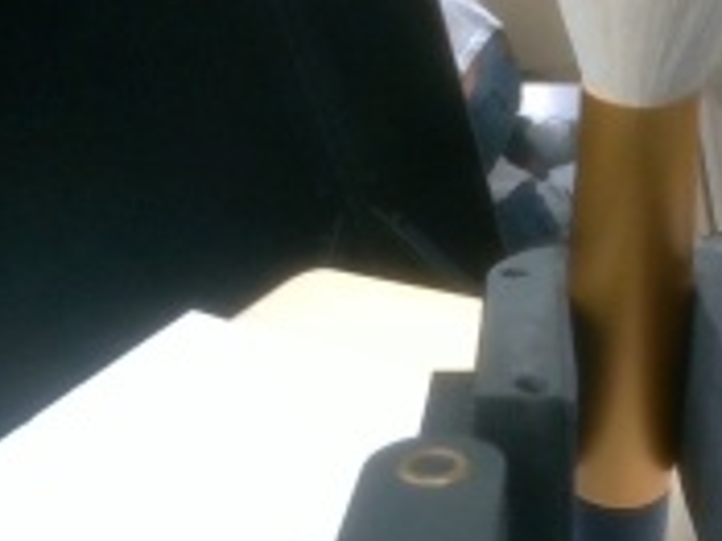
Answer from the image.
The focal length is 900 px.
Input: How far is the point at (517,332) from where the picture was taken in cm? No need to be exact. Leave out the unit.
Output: 9
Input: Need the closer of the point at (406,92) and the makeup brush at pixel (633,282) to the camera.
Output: makeup brush at pixel (633,282)
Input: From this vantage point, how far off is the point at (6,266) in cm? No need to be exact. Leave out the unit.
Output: 127
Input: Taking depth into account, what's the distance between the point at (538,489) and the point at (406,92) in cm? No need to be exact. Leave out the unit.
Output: 134
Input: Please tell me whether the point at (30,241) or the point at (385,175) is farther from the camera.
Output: point at (385,175)
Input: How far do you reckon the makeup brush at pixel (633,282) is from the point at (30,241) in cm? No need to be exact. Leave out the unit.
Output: 128
